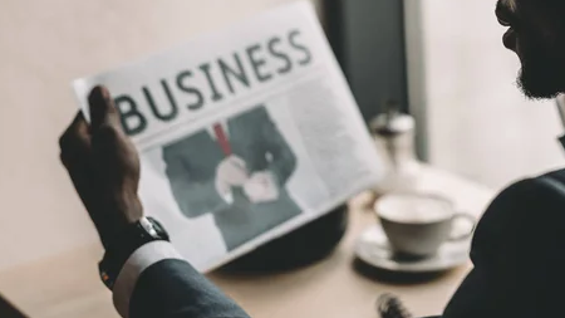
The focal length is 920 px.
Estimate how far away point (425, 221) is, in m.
1.124
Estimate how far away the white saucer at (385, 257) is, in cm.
113.1
